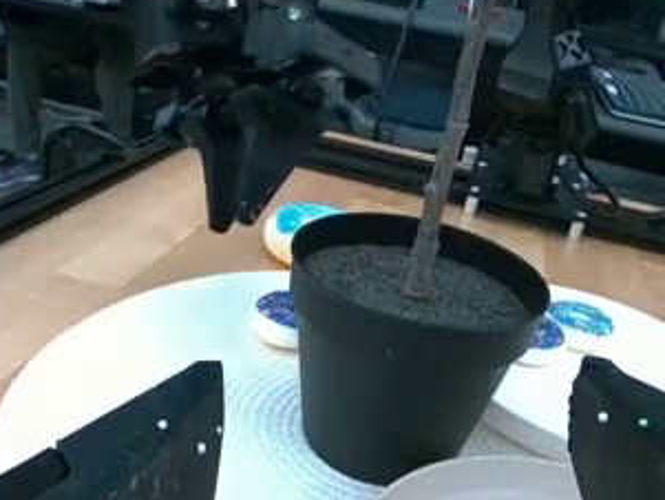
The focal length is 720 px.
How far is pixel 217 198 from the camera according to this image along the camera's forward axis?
1.500ft

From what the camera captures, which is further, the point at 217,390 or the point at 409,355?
the point at 409,355

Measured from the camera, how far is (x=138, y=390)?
1.216 feet

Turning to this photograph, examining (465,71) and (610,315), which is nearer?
(465,71)

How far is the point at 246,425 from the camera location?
362 mm

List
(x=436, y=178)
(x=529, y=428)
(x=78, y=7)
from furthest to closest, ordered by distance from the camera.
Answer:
1. (x=78, y=7)
2. (x=529, y=428)
3. (x=436, y=178)

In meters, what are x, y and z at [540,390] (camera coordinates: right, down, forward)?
(0.118, 0.080, 0.403)

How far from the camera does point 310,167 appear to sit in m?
0.786

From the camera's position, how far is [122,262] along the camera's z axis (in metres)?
0.510

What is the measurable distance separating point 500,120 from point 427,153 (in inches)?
5.58

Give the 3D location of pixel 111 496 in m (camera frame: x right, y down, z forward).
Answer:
(-0.020, 0.022, 0.063)

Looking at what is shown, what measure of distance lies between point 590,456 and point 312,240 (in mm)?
266

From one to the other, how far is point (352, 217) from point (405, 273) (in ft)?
0.164

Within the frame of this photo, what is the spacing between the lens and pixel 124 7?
1985 millimetres

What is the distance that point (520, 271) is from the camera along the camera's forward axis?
360 millimetres

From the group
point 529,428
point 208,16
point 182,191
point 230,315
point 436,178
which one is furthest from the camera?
point 182,191

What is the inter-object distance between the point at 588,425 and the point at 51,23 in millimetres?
2335

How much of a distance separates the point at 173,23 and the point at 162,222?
0.207 metres

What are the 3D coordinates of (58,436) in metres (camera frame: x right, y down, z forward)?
(-0.127, 0.086, 0.328)

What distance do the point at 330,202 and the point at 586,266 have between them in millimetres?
246

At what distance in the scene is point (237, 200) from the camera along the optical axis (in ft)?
1.490

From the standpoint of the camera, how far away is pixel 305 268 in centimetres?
31.1

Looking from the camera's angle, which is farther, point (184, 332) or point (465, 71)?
point (184, 332)
